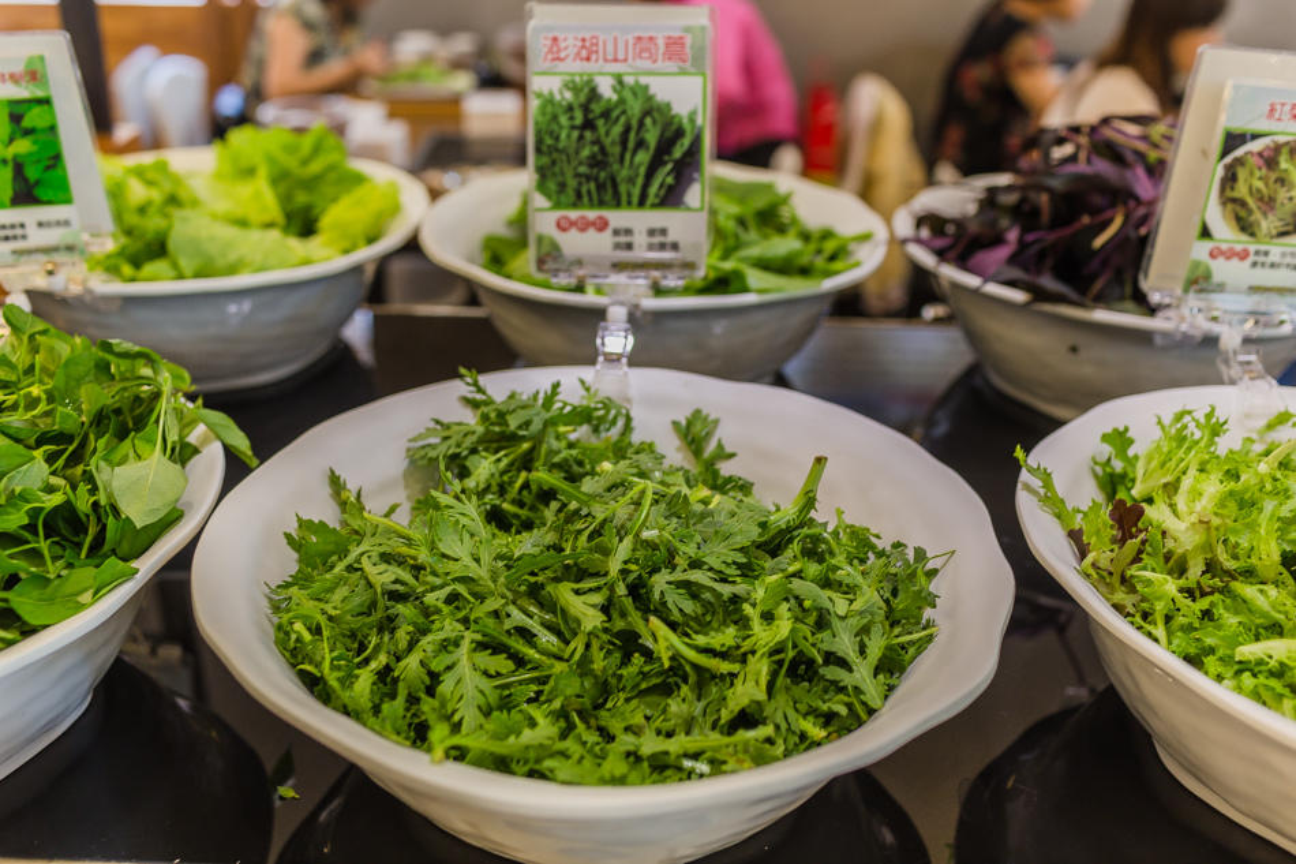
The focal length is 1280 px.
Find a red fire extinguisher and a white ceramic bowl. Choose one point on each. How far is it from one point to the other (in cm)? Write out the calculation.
Red fire extinguisher: pixel (821, 127), depth ≈ 324.7 cm
White ceramic bowl: pixel (665, 318), depth ≈ 99.6 cm
Difference in the image plane ≈ 81.0 cm
Depth difference = 324.7 - 99.6 = 225.1 cm
Total distance = √(difference in the image plane² + depth difference²) = √(81.0² + 225.1²) = 239.2 cm
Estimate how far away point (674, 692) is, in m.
0.721
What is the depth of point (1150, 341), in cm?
98.9
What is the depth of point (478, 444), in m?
0.875
